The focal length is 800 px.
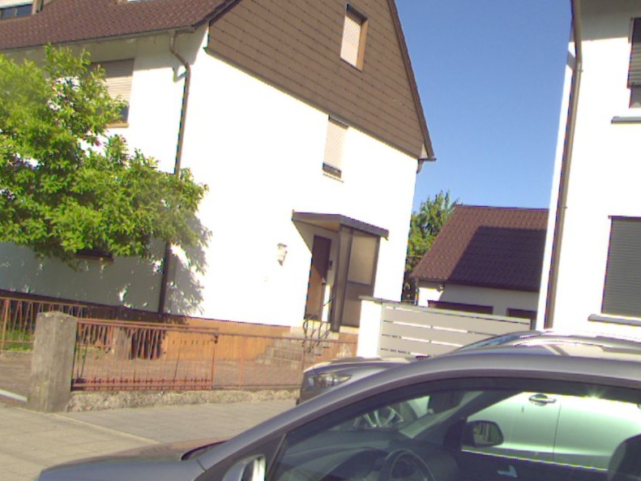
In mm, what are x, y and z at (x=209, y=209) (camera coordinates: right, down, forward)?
(-2229, -581, 16476)

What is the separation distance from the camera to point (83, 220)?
1206cm

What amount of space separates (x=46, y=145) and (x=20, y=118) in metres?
0.68

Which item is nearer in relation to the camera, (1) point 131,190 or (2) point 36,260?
(1) point 131,190

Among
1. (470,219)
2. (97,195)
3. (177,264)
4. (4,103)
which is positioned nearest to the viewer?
(97,195)

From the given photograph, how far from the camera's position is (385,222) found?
870 inches

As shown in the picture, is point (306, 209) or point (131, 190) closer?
point (131, 190)

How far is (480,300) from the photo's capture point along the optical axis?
84.9 ft

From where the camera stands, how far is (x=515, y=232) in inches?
1069

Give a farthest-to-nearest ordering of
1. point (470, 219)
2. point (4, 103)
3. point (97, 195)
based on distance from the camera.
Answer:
point (470, 219)
point (4, 103)
point (97, 195)

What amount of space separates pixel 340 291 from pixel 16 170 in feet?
24.1

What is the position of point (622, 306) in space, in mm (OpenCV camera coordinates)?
(4214, 872, 10917)

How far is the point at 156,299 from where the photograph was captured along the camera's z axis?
1606cm

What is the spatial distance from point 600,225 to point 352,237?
323 inches

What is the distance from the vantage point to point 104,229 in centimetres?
1221

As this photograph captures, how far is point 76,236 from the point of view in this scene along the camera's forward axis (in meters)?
12.6

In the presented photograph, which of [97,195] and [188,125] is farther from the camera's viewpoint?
[188,125]

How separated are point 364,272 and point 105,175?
8121 mm

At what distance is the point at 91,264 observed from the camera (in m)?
17.2

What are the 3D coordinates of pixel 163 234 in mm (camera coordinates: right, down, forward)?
(-2547, -87, 13290)

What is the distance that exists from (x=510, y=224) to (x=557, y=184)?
16429 millimetres

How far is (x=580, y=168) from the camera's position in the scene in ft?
37.6

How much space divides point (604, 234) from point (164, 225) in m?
6.85
